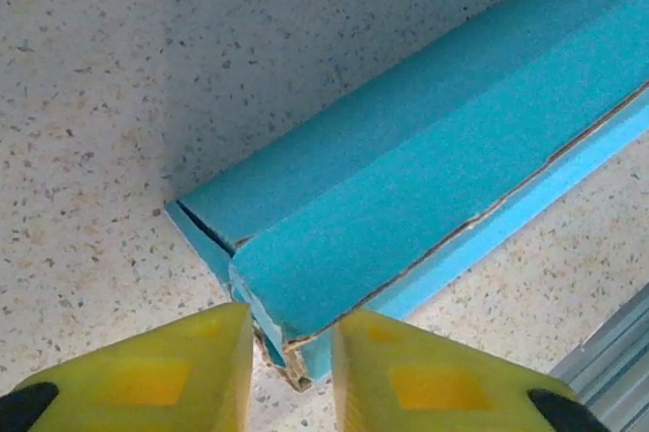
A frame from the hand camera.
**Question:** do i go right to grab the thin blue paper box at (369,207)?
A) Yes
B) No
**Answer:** A

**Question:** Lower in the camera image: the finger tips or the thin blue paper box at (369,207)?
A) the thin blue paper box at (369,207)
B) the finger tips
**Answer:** B

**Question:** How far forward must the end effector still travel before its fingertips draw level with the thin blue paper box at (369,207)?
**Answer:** 16 mm

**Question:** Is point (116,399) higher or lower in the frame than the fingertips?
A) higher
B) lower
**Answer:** B

